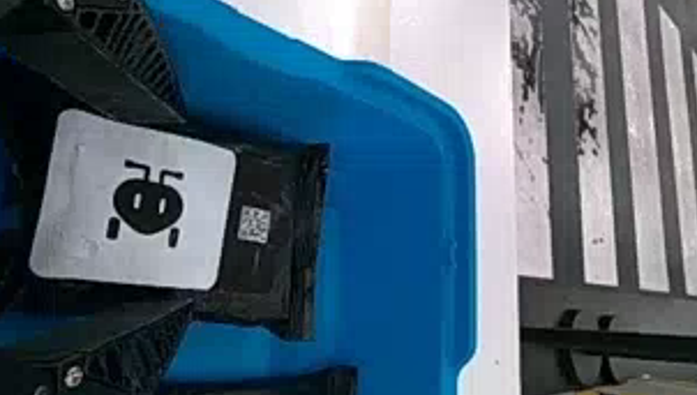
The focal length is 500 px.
How do the spot at (658, 130) and the spot at (282, 301) compare, which is closer to the camera?
Answer: spot at (282, 301)
How far is the black packet seen at (268, 252) from where the picture was taken in centimeters? Digits only.
Answer: 21.8
In this photo, does the spot at (354, 181) lie less than 20 centimetres from the point the shot was taken from? (Y/N)
Answer: N
Which one's nearer, the spot at (628, 26) or the spot at (568, 1)?
Answer: spot at (568, 1)
Estimate depth: the spot at (432, 306). Give it in centimeters. Digits only.
Answer: 23.4
How much distance separates the camera from the spot at (294, 324) in centimeters? Digits only.
Answer: 22.4
